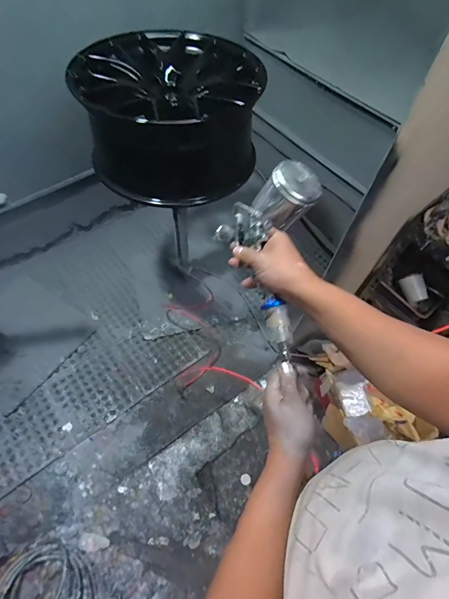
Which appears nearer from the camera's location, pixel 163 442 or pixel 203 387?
pixel 163 442

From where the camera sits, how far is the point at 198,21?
167.5 centimetres

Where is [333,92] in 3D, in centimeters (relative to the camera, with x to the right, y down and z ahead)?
(46.8, -88.8, 142.5)

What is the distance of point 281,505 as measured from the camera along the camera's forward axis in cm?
37.5

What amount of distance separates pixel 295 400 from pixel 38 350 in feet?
4.982

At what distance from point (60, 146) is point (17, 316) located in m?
0.982

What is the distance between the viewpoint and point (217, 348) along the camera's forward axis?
5.324ft

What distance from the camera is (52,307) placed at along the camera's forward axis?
5.845ft

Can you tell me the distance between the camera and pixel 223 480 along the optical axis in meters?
1.302

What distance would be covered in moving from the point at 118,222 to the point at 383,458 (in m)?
1.907

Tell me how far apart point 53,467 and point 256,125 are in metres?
1.952

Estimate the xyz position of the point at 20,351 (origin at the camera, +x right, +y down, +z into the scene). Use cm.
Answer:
(-97.7, 24.8, 158.9)

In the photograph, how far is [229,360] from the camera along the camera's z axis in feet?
5.317

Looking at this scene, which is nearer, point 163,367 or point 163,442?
point 163,442

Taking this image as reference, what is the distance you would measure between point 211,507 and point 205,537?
0.093m

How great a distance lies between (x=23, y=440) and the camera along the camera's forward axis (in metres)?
1.345

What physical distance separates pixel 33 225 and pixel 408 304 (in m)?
1.908

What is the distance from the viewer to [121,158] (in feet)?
3.309

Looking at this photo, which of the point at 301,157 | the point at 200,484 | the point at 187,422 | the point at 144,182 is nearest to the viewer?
the point at 144,182

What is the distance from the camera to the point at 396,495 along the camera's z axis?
10.97 inches

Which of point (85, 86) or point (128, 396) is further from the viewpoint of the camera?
point (128, 396)

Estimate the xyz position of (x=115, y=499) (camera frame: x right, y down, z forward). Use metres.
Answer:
(-0.410, 0.754, 1.255)

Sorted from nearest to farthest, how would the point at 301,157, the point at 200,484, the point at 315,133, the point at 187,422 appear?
the point at 200,484, the point at 187,422, the point at 315,133, the point at 301,157
